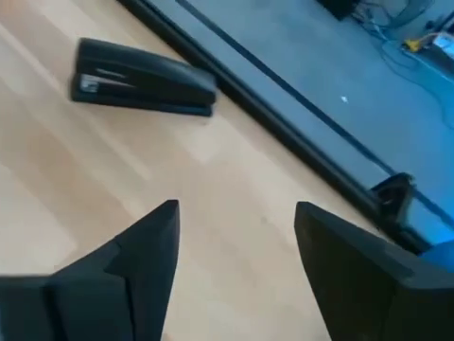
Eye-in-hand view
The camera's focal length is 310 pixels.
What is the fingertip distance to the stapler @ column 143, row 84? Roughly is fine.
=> The fingertips are 0.24 metres from the stapler @ column 143, row 84.
